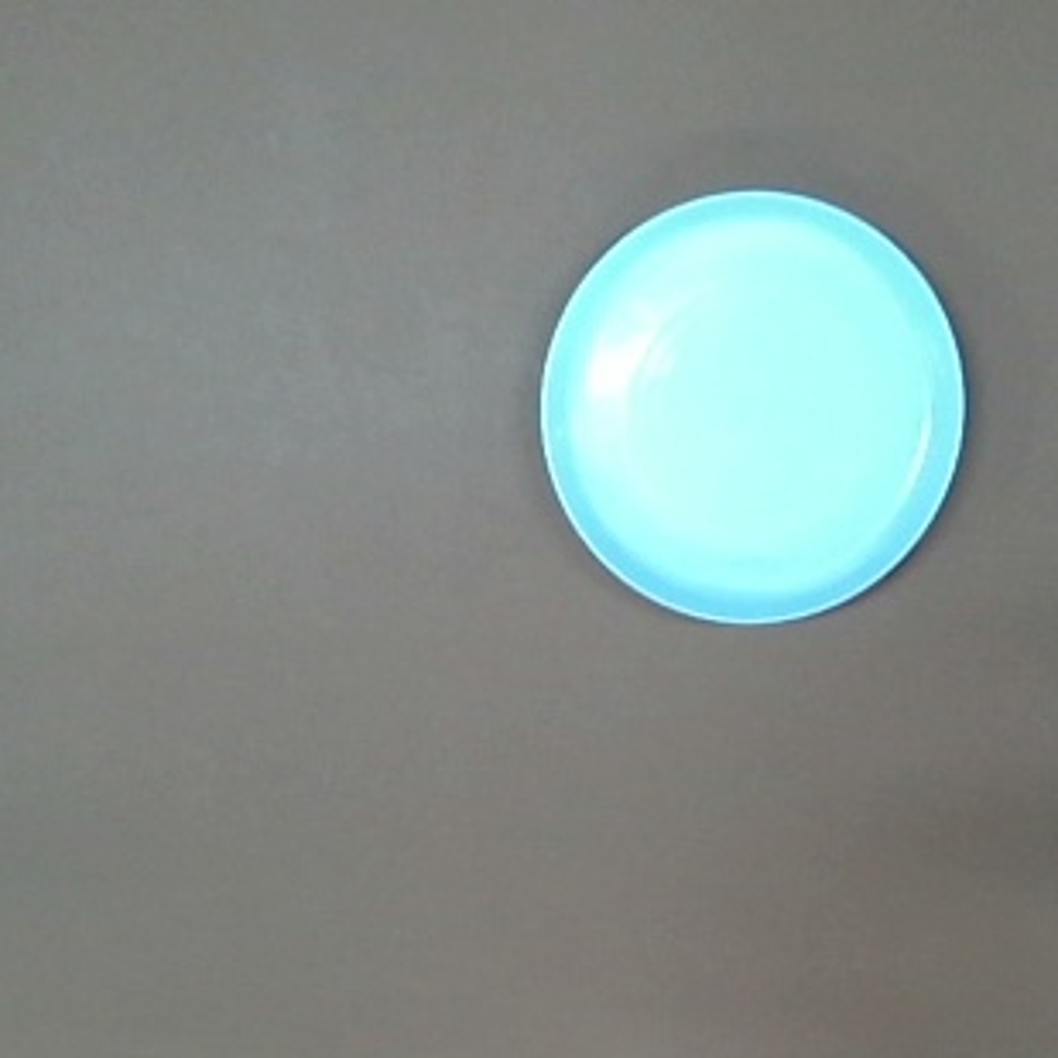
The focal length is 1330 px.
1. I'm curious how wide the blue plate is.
Around 185 millimetres.
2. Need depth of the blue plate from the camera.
Around 592 millimetres.
